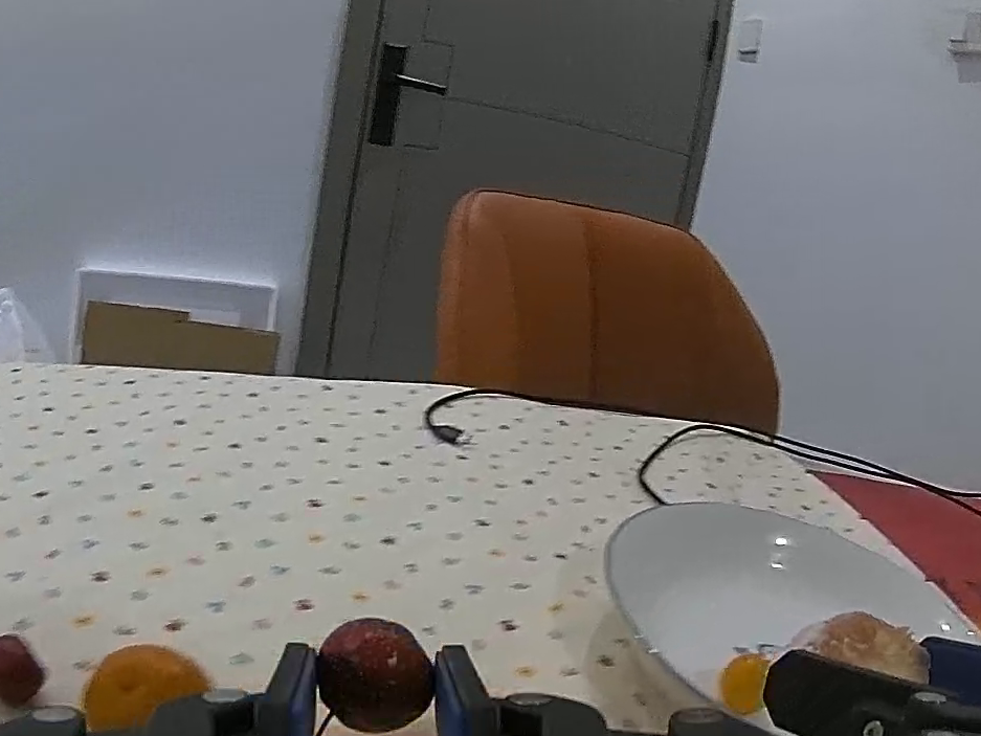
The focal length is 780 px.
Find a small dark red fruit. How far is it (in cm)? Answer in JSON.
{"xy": [374, 666], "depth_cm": 14.0}
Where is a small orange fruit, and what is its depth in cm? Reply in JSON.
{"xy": [745, 675], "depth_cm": 28.0}
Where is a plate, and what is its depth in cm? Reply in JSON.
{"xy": [705, 581], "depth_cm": 36.3}
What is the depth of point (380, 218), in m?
1.66
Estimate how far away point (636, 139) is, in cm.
162.3
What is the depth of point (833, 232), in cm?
120.4
